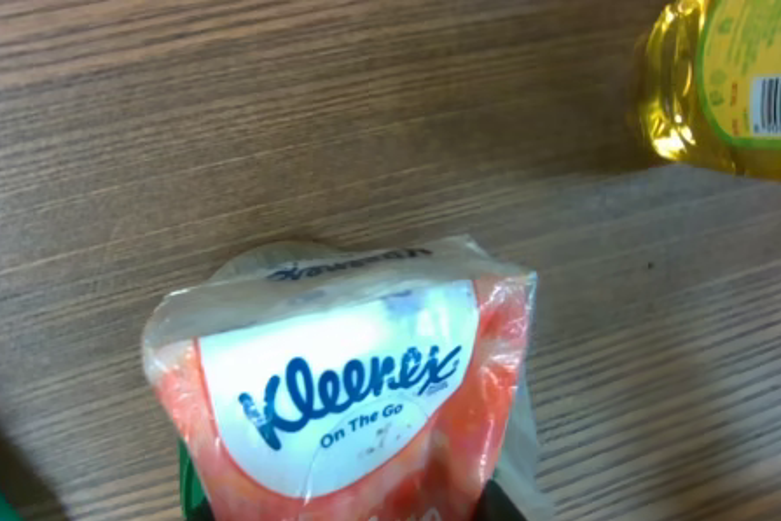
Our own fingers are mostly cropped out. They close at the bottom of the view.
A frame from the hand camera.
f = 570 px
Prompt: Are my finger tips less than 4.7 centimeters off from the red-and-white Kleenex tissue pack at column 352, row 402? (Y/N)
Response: Y

